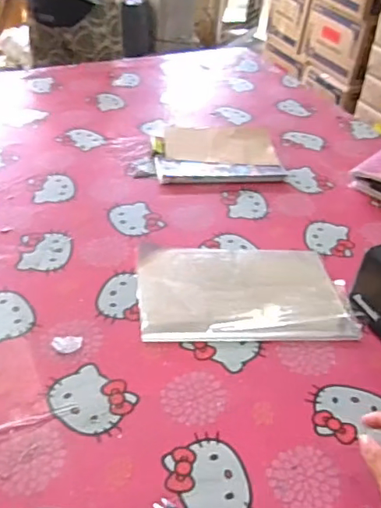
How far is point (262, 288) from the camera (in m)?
0.67
